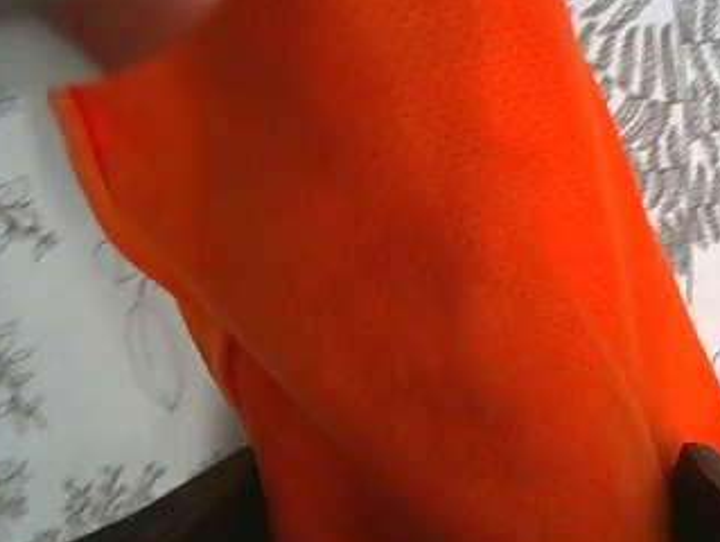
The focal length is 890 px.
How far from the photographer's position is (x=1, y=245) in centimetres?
17.1

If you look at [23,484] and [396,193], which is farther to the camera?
[23,484]

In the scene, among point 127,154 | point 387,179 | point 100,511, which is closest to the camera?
point 387,179

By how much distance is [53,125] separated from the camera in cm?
17.2

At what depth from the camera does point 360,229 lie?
0.104 meters

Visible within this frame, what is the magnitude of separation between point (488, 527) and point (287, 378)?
31 mm

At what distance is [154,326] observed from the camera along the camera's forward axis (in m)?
0.169

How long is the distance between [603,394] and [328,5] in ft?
0.186

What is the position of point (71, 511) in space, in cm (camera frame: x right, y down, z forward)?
(-5.2, 4.4, 16.6)

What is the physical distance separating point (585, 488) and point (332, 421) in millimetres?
33

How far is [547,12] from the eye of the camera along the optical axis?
106 millimetres

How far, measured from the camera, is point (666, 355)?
13.8cm

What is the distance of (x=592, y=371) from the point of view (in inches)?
4.24

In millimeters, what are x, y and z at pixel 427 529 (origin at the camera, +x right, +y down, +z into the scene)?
(9, 32, 110)

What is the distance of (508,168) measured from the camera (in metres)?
0.103

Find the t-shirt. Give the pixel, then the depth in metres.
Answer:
[414,229], 0.103 metres

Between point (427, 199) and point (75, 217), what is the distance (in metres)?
0.091

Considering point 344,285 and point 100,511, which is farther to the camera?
point 100,511
